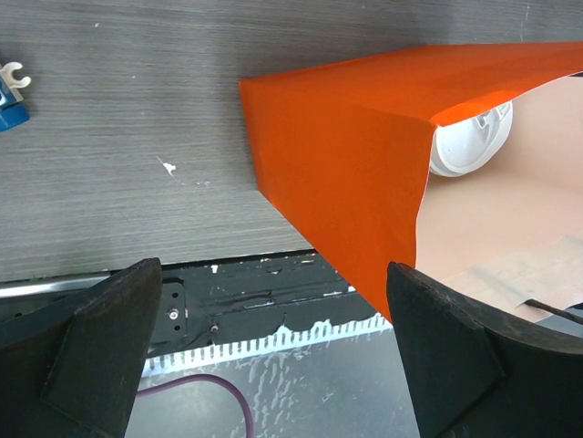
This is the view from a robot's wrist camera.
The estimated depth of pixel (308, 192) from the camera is 265 mm.
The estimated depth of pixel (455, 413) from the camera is 93 mm.
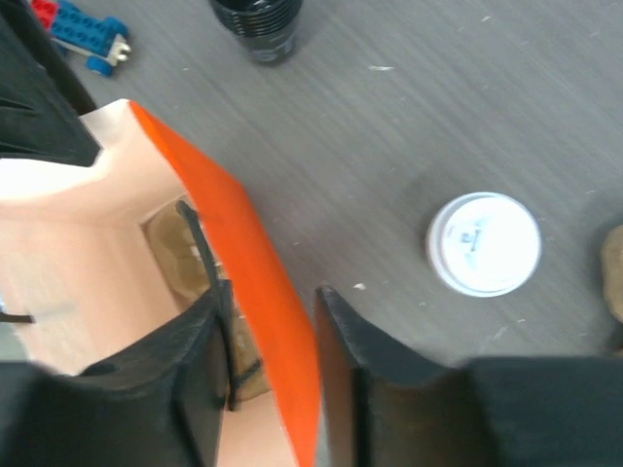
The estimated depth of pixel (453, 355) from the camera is 458 mm.
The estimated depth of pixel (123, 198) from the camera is 324 mm.
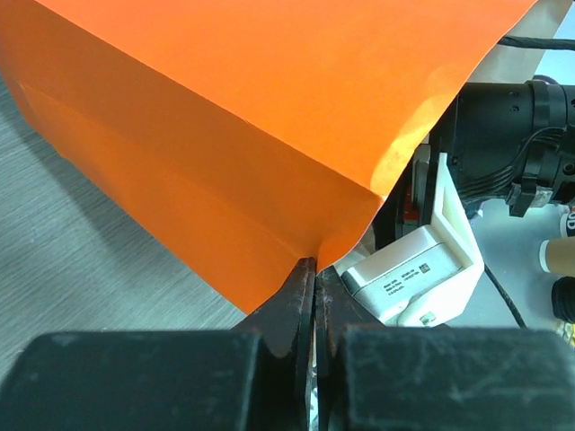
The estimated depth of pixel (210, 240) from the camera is 188 mm.
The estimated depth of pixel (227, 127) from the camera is 128 mm.
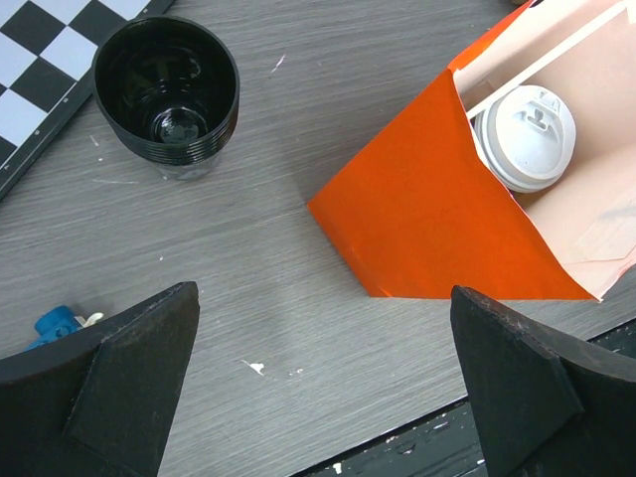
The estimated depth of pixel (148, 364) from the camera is 110 mm.
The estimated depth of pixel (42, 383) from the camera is 70 mm.
